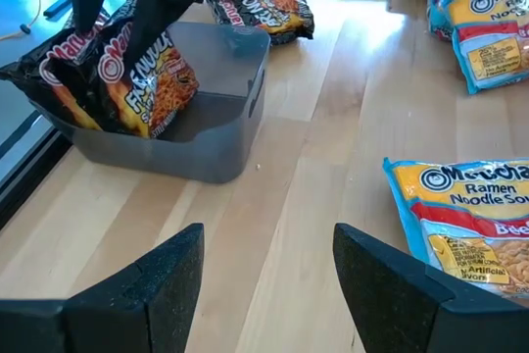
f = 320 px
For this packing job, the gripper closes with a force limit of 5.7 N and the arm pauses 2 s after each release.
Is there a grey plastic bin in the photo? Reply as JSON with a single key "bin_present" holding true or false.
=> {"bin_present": true}
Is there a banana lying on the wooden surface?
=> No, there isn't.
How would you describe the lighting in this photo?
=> The scene is brightly lit, with a shiny glare on the wooden surface near the top.
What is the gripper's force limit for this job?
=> 5.7 N
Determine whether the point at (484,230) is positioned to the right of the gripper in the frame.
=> Yes
